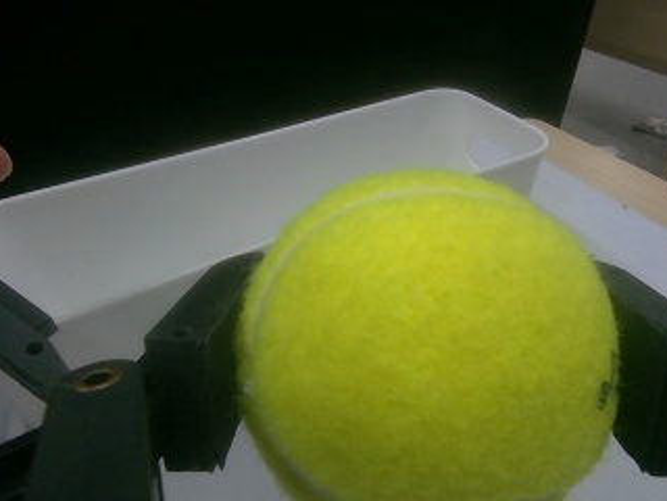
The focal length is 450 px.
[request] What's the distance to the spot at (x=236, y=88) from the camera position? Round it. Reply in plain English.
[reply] Along the camera's viewing axis, the spot at (x=236, y=88) is 92 cm out.
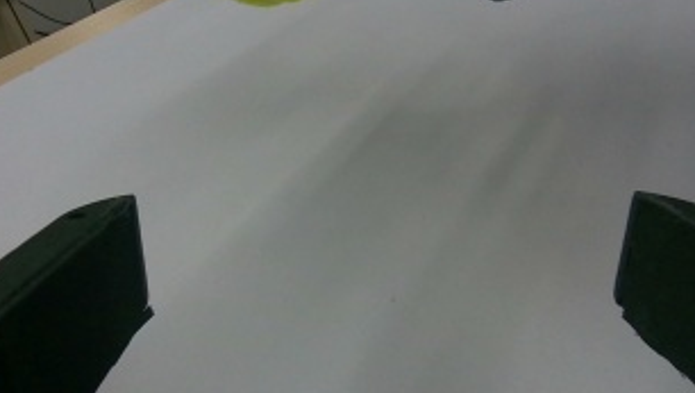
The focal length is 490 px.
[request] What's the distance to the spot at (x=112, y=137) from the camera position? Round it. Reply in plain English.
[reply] Along the camera's viewing axis, the spot at (x=112, y=137) is 32 cm out.
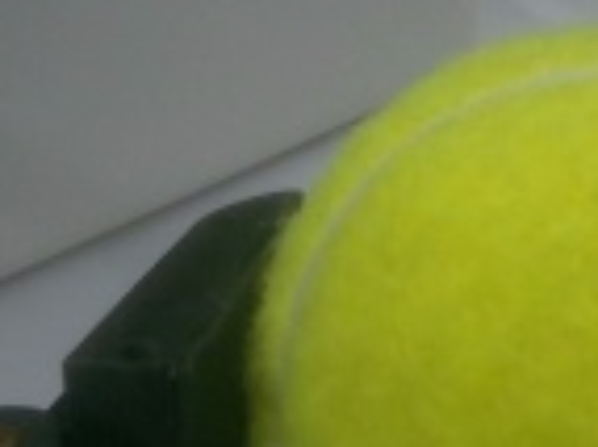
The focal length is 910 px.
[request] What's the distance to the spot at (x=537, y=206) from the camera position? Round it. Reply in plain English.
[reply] Along the camera's viewing axis, the spot at (x=537, y=206) is 7 cm out.
